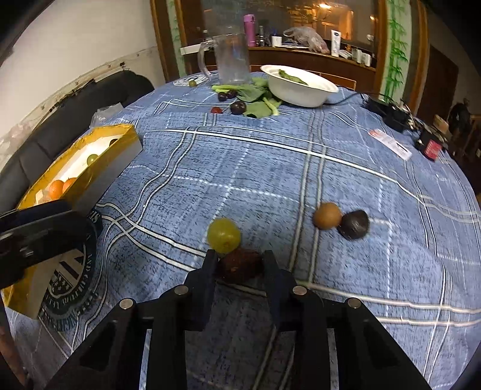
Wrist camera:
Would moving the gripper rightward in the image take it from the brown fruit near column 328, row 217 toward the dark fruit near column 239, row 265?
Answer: No
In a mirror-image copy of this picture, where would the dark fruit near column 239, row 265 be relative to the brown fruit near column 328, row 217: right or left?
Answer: Right
